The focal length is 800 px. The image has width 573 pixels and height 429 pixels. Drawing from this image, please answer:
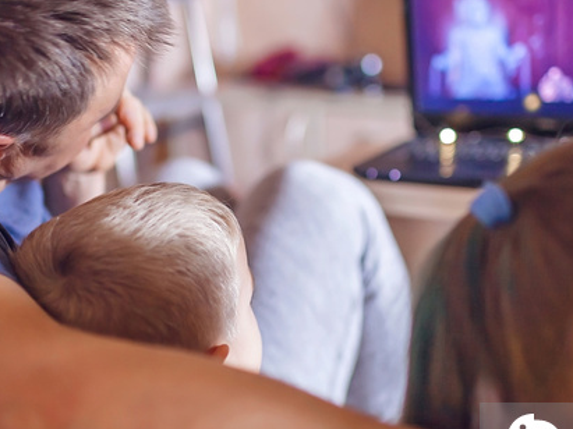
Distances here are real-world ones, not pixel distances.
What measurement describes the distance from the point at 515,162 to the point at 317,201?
1.48 ft

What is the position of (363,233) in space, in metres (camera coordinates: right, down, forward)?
(0.10, 0.03, 1.10)

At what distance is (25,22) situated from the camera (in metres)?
0.60

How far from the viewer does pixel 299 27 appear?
290 cm

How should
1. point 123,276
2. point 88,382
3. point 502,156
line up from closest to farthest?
point 88,382 → point 123,276 → point 502,156

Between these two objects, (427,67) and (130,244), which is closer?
(130,244)

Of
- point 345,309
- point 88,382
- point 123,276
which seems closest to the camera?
point 88,382

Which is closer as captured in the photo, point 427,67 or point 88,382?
point 88,382

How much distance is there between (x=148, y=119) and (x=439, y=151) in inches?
24.6

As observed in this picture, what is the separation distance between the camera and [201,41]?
2871 mm

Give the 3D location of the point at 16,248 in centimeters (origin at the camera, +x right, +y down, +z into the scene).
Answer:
(-24, 3, 70)

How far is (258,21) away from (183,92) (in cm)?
49

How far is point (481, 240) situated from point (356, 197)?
0.61 m

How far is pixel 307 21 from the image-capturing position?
2.87 meters

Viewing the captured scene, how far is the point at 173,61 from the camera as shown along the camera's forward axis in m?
2.99

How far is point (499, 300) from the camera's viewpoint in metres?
0.49

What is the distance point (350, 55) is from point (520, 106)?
54.1 inches

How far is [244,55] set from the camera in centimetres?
305

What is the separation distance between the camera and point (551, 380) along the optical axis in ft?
1.56

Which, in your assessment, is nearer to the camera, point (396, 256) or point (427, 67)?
point (396, 256)

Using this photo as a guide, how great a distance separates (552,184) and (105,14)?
1.24 feet

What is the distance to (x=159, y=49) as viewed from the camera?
2.55 ft

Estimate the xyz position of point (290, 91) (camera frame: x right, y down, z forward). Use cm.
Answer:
(1, -41, 269)
